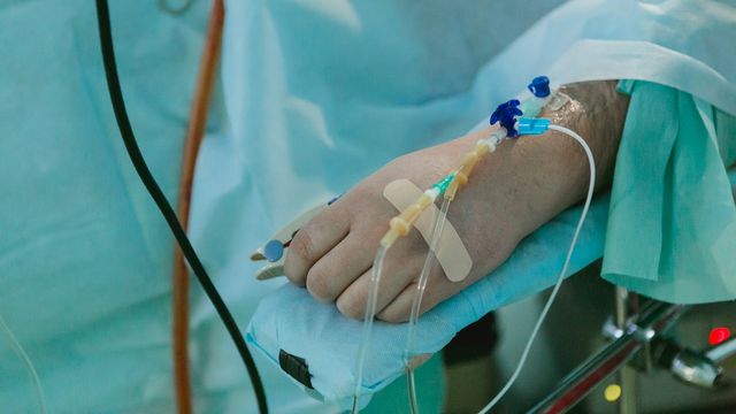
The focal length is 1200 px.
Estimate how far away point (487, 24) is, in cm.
84.3
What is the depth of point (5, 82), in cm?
72.8
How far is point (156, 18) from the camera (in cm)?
77.4
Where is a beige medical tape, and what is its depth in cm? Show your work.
Location: (424, 227)
Edge pixels: (393, 181), (467, 275)
Apparent size = √((467 − 393)² + (275 − 181)²) = 120 px
Real size ≈ 6.5 cm
Distance = focal length × real size ÷ apparent size = 1200 × 6.5 ÷ 120 = 65.0 cm
